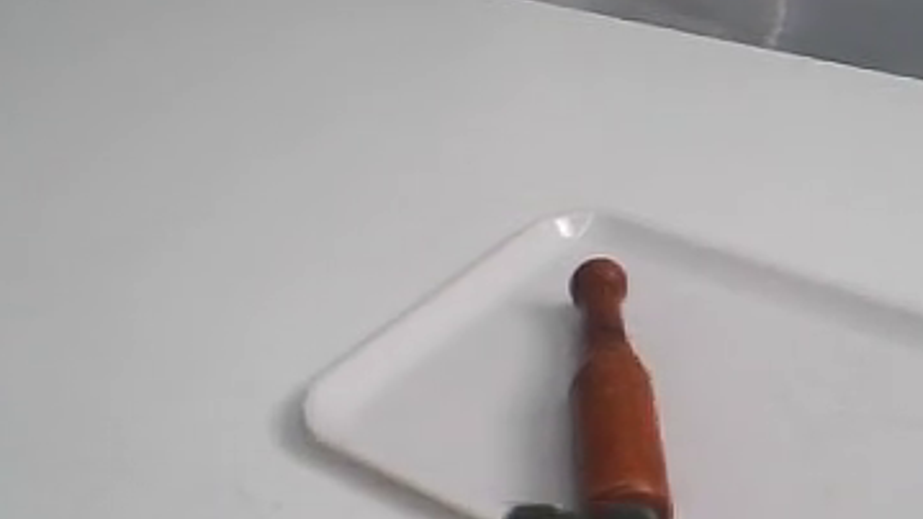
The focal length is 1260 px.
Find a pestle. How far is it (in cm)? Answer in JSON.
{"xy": [613, 399], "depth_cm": 44.7}
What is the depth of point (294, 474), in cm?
46.2
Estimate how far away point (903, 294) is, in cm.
55.8
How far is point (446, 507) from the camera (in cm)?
44.6
